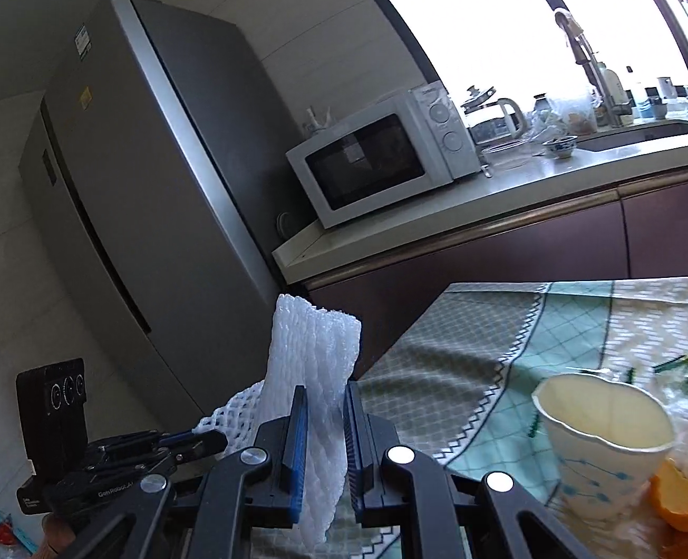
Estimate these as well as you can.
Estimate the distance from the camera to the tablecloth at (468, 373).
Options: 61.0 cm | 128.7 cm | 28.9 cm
28.9 cm
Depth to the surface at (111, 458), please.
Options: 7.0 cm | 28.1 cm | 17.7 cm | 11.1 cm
17.7 cm
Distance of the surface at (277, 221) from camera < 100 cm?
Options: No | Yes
Yes
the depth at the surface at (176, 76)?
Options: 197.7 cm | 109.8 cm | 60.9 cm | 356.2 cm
60.9 cm
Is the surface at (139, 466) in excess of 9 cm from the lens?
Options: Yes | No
Yes
